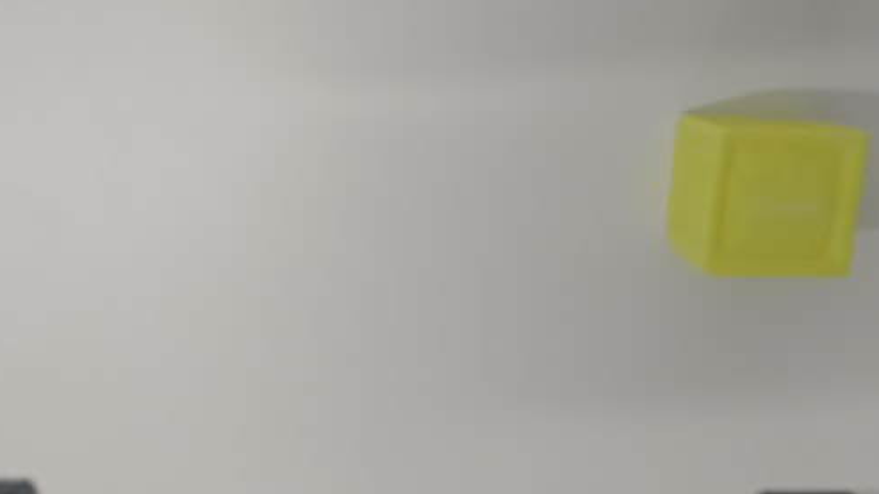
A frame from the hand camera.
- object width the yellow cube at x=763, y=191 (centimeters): 6.8
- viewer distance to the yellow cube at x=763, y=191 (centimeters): 32.9
